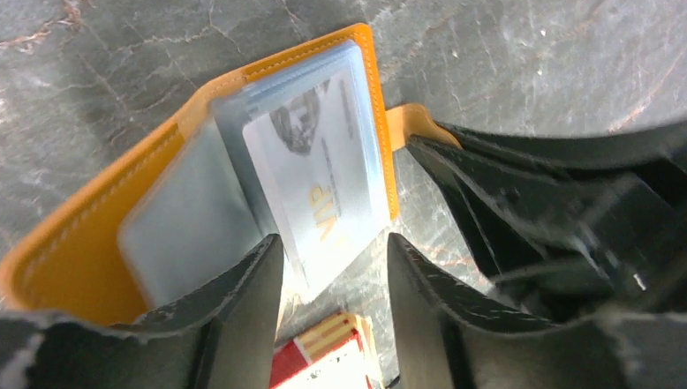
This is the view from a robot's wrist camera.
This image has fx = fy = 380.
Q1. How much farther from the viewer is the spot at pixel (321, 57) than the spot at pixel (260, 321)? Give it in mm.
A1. 48 mm

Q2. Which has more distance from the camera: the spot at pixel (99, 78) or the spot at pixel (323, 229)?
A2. The spot at pixel (323, 229)

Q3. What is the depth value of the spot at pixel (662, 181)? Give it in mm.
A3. 97 mm

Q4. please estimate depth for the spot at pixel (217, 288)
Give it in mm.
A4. 92 mm

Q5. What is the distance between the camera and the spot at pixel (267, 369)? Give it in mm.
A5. 111 mm

